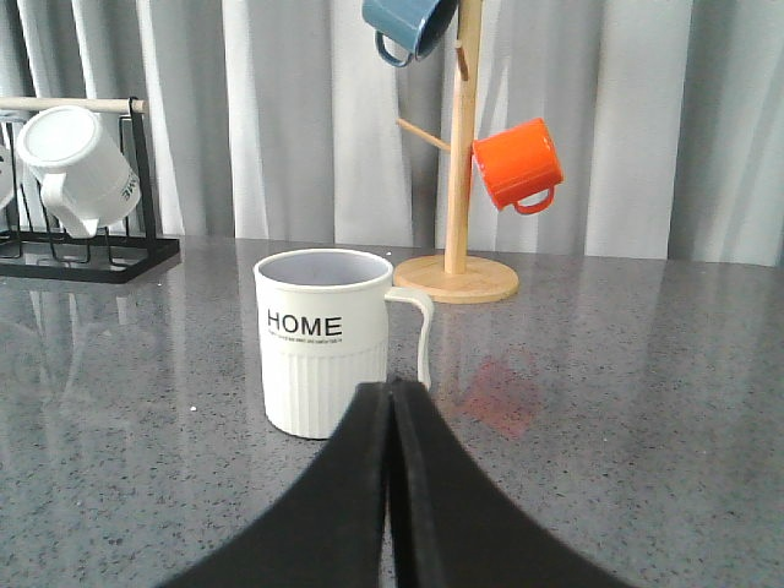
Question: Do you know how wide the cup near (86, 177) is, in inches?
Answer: The real-world width of the cup near (86, 177) is close to 3.2 in.

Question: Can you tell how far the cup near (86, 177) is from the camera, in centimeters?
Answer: Relative to the camera, the cup near (86, 177) sits at a depth of 57.7 cm.

